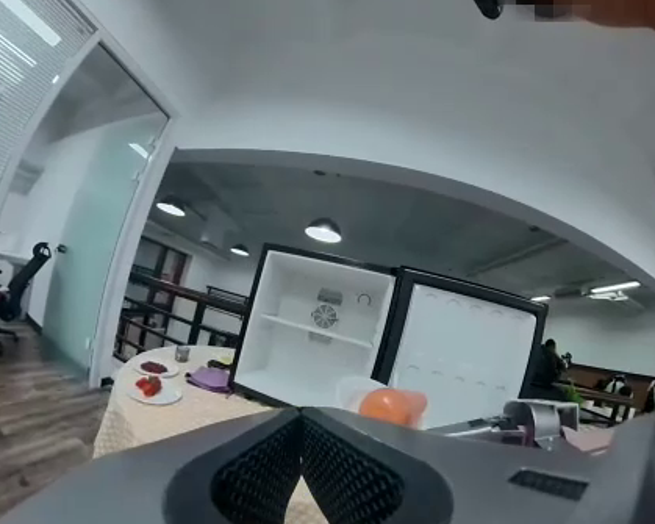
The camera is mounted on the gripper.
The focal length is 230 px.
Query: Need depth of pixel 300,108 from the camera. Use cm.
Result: Pixel 300,108 sits about 160.4 cm away.
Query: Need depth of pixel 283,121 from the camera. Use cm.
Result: Pixel 283,121 sits about 158.3 cm away.
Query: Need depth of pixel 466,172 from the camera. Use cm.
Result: Pixel 466,172 sits about 137.1 cm away.
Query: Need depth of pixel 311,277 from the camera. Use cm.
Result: Pixel 311,277 sits about 79.2 cm away.
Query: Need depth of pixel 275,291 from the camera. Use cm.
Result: Pixel 275,291 sits about 73.0 cm away.
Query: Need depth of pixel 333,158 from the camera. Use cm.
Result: Pixel 333,158 sits about 147.4 cm away.
